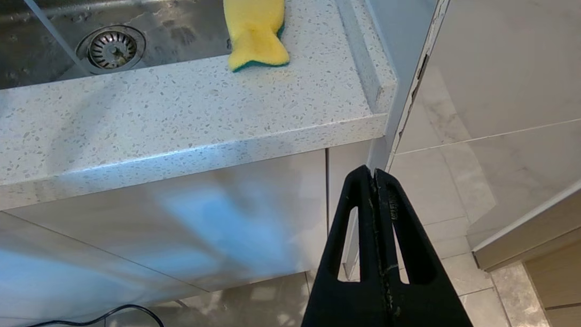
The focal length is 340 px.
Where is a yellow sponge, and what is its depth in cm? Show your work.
Pixel: (255, 34)
Edges: (229, 35), (280, 31)
Size in pixels = √((280 − 229)² + (35 − 31)²) = 51 px
Real size ≈ 4.8 cm
Depth = focal length × real size / size in pixels = 340 × 4.8 / 51 = 32.0 cm
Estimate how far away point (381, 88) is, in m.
0.281
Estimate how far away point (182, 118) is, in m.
0.293
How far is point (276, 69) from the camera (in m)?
0.319
